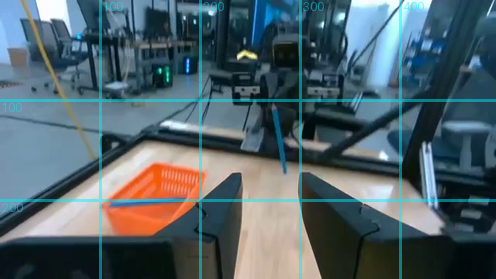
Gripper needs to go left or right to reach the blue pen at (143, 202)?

Left.

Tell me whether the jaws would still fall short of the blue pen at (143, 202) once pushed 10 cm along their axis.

Yep.

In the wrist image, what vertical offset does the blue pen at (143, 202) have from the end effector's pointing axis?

Down: 18.0 cm.

